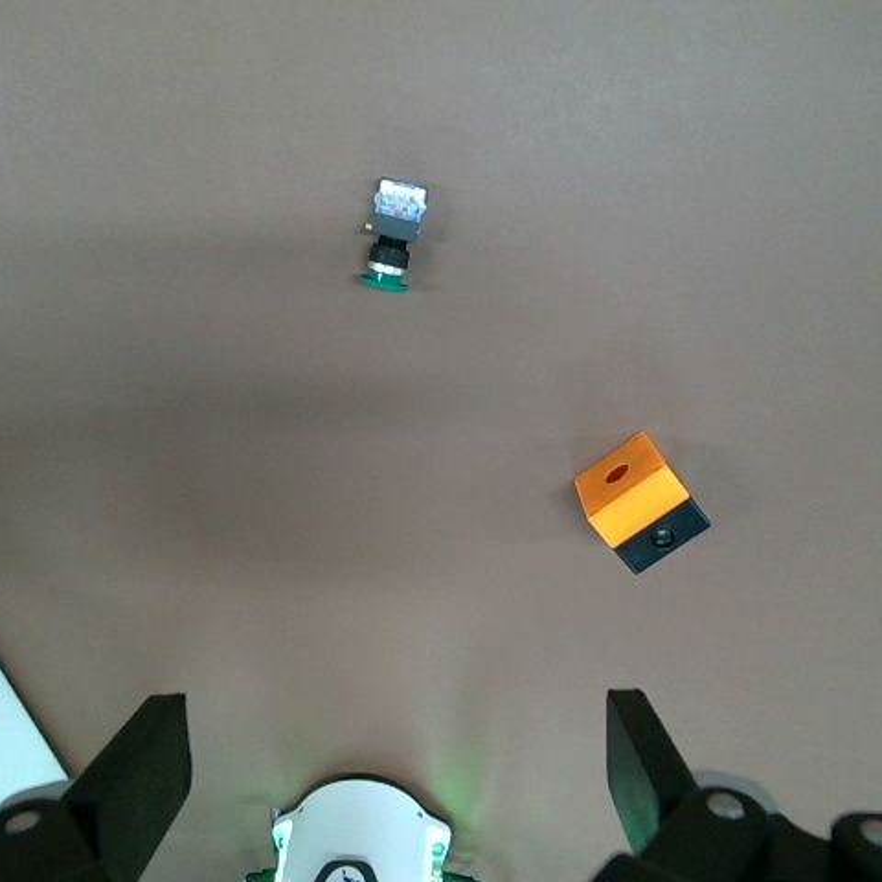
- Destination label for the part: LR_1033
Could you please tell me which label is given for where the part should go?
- LR_1033
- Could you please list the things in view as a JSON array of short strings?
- ["orange and black block with a hole", "small part with a green cap", "black gripper fingers", "white device with green lights", "plain grey-brown surface"]
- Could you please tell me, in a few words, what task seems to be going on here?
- A robot gripper picking up small parts
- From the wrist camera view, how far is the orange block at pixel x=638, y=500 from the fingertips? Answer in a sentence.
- The orange block at pixel x=638, y=500 is located 39.8 cm from the end effector's fingertips.
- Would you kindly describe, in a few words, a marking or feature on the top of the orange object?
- A dark round hole
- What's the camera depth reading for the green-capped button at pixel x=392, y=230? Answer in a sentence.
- The green-capped button at pixel x=392, y=230 sits 51.2 cm from the camera.
